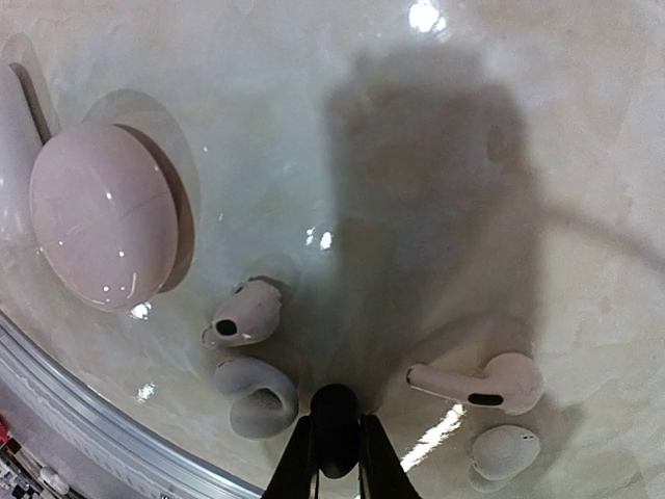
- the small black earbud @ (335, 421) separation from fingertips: 0.4 in
